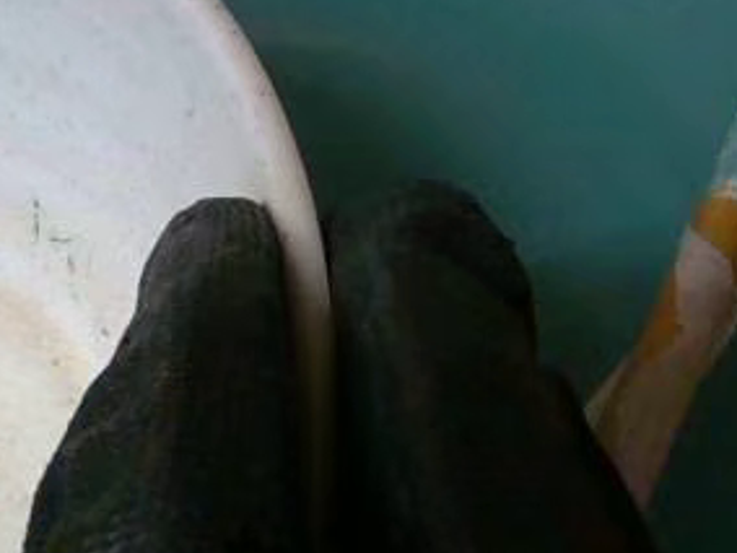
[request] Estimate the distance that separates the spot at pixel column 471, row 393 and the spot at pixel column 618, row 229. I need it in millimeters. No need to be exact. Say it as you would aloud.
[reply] seventy-three millimetres
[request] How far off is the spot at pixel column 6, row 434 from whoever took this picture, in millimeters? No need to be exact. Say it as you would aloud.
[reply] one hundred thirty-nine millimetres
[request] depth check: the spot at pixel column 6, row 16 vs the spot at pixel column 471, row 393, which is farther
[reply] the spot at pixel column 6, row 16
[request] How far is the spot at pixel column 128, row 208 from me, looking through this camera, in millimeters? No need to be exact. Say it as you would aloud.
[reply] one hundred thirty-two millimetres
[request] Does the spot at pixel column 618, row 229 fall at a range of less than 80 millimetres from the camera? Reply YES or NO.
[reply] NO
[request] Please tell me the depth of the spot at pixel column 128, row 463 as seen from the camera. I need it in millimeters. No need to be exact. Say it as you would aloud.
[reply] sixty-five millimetres
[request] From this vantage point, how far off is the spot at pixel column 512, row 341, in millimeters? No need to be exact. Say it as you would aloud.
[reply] seventy-five millimetres
